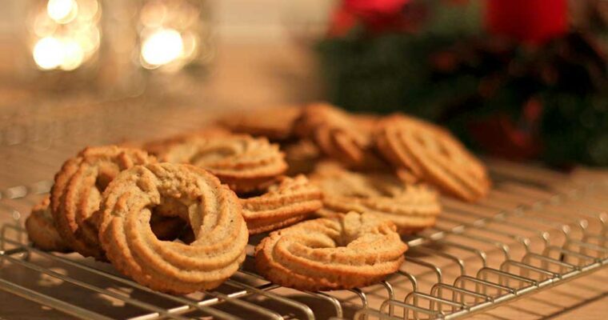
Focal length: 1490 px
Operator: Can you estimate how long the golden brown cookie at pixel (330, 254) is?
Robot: 5.9 cm.
